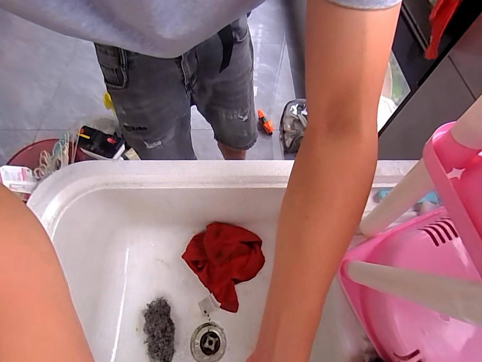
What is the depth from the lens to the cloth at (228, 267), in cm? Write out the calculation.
Opposite edges: (260, 238), (220, 307)
True span across the line of sight ≈ 16.5 cm
Span in pixels = sqrt((260 - 220)^2 + (307 - 238)^2) = 80 px
Focal length ≈ 260 px
Distance from the camera = focal length * true span / span in pixels = 260 * 16.5 / 80 = 53.6 cm
